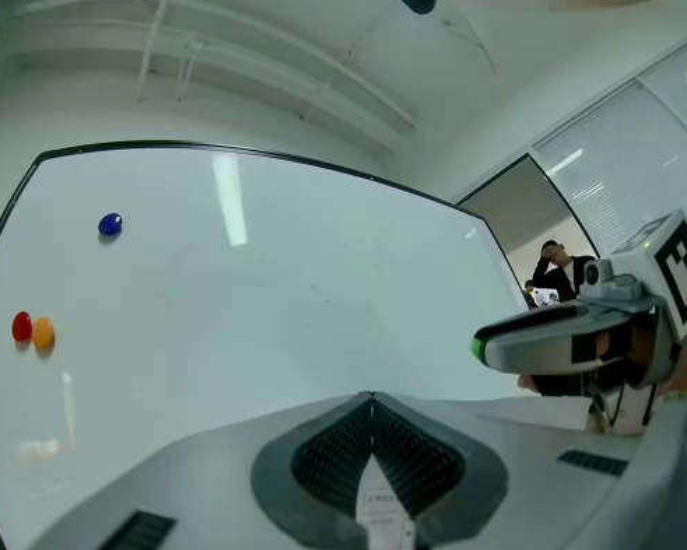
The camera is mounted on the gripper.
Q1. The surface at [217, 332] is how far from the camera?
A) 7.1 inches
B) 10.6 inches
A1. A)

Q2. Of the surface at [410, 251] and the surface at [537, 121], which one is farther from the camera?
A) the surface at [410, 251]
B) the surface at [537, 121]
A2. B)

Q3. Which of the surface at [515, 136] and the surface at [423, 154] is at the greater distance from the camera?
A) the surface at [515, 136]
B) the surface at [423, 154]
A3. B)

